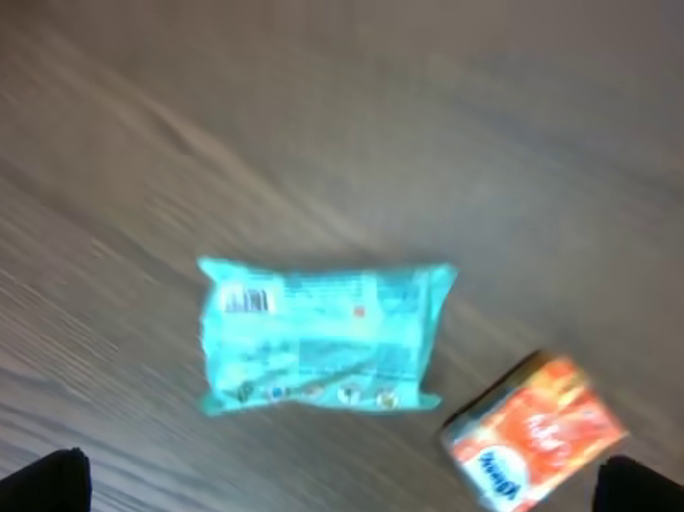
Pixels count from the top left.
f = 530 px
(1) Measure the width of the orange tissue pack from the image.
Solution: 0.077 m.
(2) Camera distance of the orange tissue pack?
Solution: 0.262 m.
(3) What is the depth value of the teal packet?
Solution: 0.267 m.
